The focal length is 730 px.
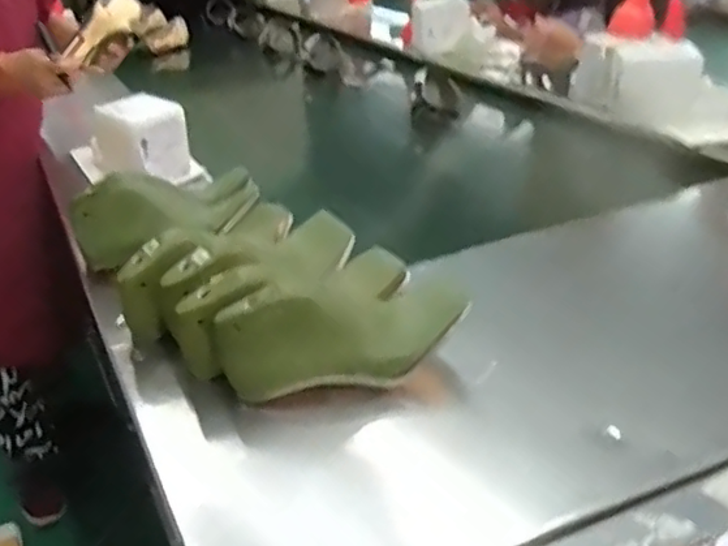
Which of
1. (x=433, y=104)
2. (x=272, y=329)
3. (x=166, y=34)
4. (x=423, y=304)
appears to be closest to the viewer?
(x=272, y=329)

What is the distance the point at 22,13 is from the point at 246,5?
1392 mm

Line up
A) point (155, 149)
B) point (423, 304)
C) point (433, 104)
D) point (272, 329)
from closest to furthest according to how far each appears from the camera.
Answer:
point (272, 329) → point (423, 304) → point (155, 149) → point (433, 104)

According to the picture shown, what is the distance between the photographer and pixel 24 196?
1168 mm

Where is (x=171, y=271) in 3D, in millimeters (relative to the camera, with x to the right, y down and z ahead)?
(-193, -2, 716)

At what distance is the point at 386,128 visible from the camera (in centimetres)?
200.3

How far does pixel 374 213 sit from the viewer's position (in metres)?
2.16

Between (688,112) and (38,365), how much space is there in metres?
1.32

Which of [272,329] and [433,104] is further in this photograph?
[433,104]

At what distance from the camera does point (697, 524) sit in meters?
0.54

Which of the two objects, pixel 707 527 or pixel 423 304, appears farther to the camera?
pixel 423 304

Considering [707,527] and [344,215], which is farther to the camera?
[344,215]

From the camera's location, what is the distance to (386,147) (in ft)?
6.72

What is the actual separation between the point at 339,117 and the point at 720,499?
156.4 cm

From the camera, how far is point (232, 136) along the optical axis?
224.0 cm

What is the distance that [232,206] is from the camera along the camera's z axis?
91.6cm

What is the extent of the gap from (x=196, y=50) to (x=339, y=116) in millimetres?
671

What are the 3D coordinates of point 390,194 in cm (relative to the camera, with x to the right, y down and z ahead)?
(6.7, -22.3, 213.6)

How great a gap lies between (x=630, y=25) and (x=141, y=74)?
1456 millimetres

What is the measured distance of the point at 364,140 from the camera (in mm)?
2039

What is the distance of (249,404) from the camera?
2.176 ft

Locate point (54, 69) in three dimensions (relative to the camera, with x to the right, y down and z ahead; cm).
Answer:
(-50.3, -33.0, 114.9)

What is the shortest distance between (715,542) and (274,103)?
1.89 meters
